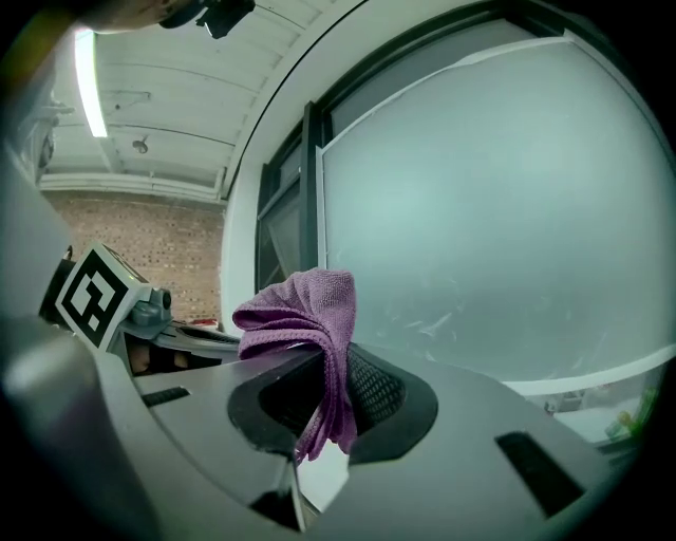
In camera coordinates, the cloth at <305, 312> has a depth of 106 millimetres.
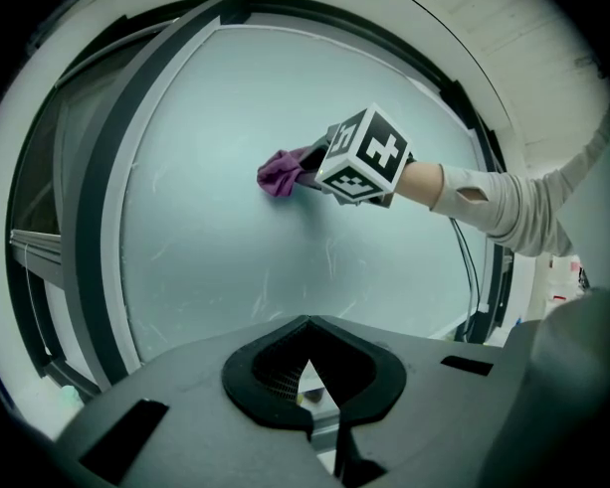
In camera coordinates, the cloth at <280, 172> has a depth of 248 millimetres.
